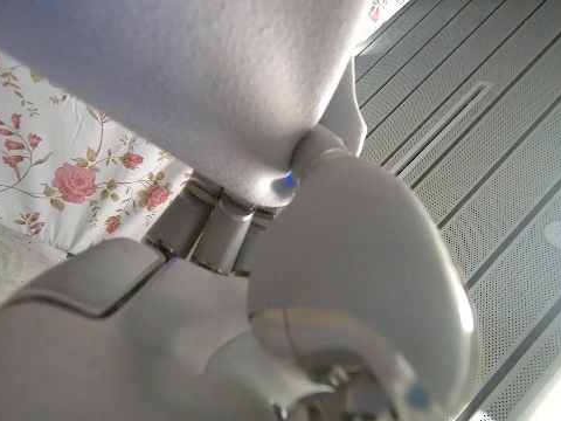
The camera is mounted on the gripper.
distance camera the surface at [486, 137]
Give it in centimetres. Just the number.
130.8
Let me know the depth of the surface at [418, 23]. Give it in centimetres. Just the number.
197.9
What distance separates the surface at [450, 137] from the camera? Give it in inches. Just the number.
54.1
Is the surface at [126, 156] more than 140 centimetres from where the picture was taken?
no
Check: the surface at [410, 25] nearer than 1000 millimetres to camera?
no
